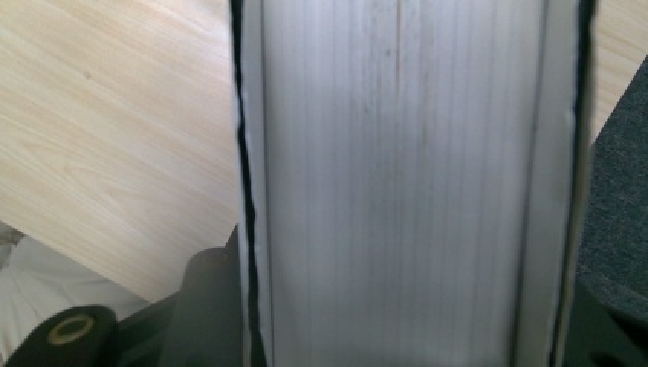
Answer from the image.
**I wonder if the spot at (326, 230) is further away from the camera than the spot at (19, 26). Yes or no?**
No.

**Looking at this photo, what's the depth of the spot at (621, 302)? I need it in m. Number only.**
0.935

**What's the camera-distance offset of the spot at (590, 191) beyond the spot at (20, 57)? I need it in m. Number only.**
0.638

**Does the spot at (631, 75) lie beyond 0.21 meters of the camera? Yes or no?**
Yes.

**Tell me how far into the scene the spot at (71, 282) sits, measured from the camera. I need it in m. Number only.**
0.348

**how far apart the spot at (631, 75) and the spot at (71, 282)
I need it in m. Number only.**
0.552

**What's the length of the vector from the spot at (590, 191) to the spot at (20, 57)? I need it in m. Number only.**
1.195

